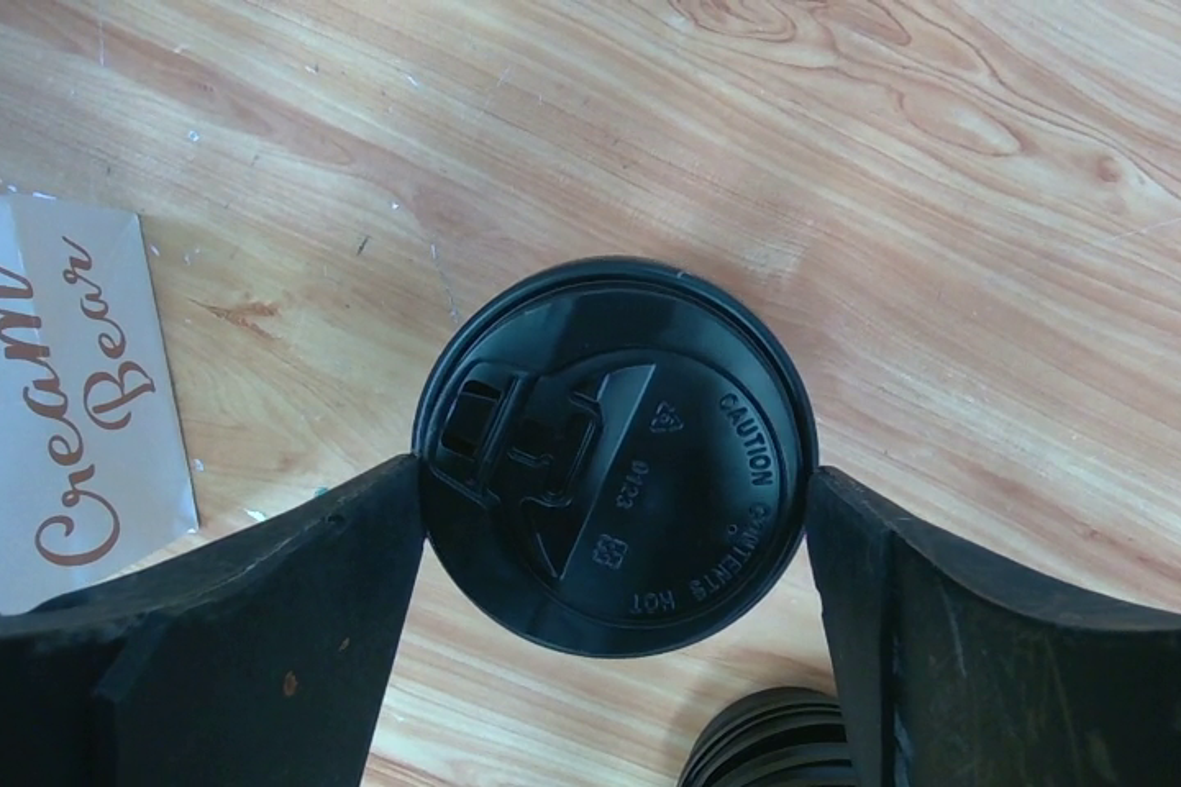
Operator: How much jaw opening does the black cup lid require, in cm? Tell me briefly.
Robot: Best guess: 8.0 cm.
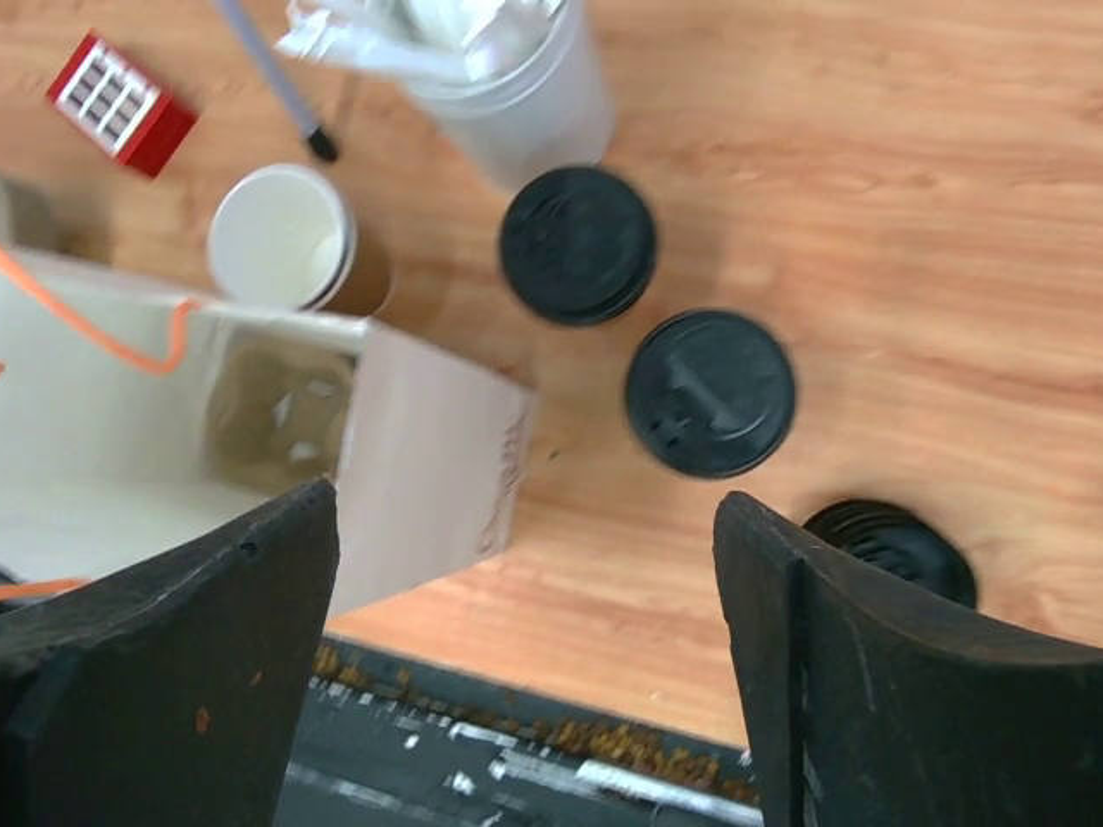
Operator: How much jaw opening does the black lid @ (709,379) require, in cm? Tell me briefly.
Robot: Best guess: 8.5 cm.
